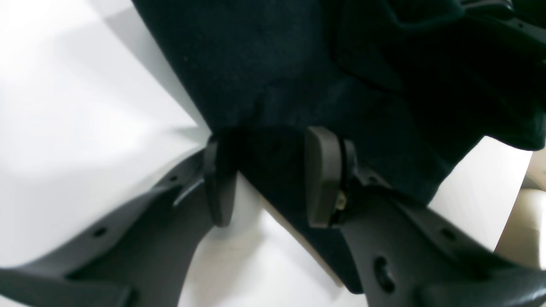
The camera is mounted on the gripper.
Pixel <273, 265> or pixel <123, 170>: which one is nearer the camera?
pixel <123, 170>
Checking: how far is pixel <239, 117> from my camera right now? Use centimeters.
11.9
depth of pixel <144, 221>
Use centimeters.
6.2
